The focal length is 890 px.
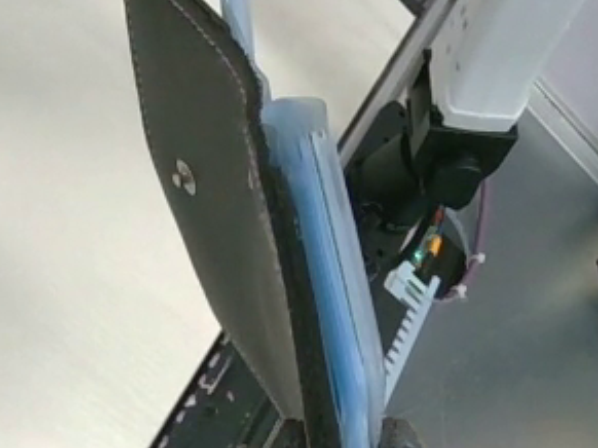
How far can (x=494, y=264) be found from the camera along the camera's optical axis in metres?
0.77

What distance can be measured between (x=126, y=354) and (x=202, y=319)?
60 mm

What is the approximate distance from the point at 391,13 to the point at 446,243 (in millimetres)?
231

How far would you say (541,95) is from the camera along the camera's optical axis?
3.019 ft

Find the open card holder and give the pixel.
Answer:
(210, 173)

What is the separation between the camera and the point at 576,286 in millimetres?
829

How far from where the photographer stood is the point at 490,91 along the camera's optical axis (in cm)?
56.4

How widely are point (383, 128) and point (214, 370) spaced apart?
10.80 inches

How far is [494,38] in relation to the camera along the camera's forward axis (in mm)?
525

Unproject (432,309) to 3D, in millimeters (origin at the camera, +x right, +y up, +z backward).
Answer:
(107, -69, -703)

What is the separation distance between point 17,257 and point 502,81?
308 mm

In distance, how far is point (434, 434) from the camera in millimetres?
665

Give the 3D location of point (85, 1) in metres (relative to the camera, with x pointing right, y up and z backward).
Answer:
(-0.143, 0.148, -0.629)

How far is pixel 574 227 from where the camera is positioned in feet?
2.85

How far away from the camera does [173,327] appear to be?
0.56 meters
